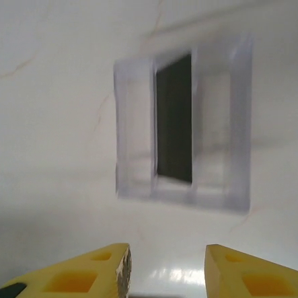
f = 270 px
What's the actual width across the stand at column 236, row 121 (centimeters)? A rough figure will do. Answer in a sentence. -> The stand at column 236, row 121 is roughly 12 cm across.
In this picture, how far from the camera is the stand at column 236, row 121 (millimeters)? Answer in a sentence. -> The stand at column 236, row 121 lies at roughly 212 mm from the camera.
